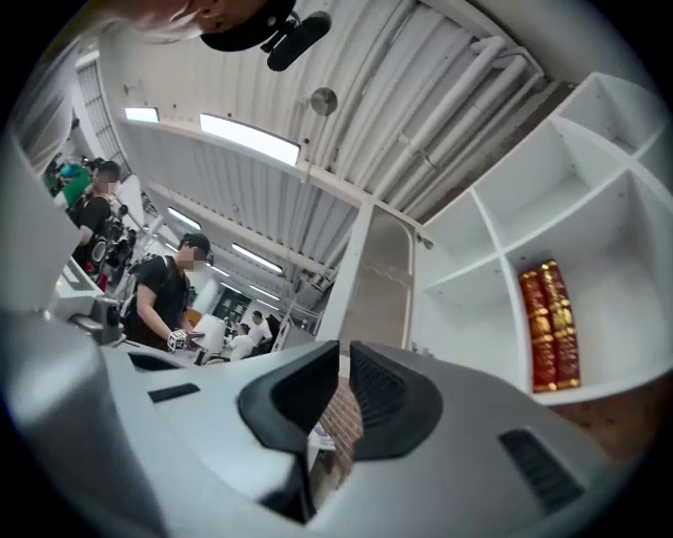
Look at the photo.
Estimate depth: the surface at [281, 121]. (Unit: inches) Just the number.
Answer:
49.7
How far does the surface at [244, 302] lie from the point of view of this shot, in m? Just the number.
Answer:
4.614
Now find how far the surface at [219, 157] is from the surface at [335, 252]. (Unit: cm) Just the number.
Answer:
232.6
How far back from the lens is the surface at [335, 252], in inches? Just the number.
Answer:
84.8
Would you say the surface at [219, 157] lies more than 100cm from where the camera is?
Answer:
Yes
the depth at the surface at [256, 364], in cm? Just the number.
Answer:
6.8
